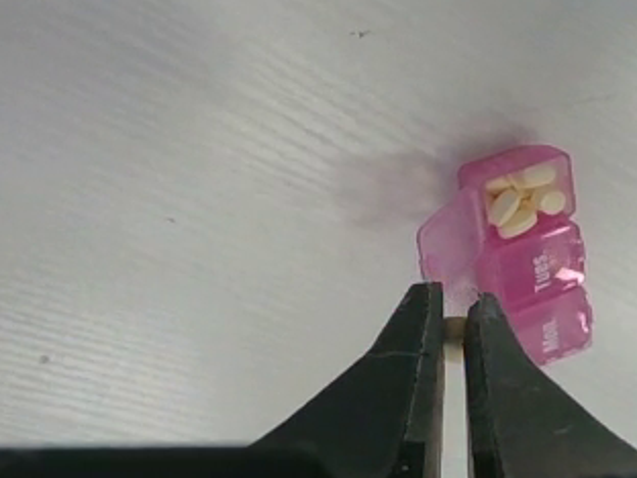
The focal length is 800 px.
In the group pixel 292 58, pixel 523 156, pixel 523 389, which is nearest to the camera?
pixel 523 389

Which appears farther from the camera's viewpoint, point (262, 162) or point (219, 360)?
point (219, 360)

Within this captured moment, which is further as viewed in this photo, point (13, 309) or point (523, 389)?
point (13, 309)

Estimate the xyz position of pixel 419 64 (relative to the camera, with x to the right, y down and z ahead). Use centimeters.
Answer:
(3.6, -6.2, 27.8)

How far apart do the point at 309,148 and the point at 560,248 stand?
0.102 m

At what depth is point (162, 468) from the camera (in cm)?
3.6

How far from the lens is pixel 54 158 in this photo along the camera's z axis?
0.848ft

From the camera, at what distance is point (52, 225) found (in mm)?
266

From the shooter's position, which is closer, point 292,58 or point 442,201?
point 292,58

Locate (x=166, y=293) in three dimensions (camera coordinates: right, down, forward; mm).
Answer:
(-51, 18, 284)

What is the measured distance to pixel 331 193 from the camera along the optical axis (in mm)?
287

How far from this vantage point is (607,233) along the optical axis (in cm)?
32.7

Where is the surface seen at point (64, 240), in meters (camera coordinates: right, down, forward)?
(-0.079, 0.000, 0.268)

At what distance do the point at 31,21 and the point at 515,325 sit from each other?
0.193 m

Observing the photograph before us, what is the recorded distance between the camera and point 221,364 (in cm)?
29.8

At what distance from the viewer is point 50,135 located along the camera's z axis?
0.840ft

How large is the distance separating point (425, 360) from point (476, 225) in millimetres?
183

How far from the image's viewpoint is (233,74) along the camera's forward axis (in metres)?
0.263

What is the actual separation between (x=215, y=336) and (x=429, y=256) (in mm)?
82

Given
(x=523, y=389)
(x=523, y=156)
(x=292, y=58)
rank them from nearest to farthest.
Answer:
(x=523, y=389) → (x=292, y=58) → (x=523, y=156)

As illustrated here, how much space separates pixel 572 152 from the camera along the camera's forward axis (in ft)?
1.012

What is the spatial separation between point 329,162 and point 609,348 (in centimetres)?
16.3

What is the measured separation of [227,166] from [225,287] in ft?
0.143
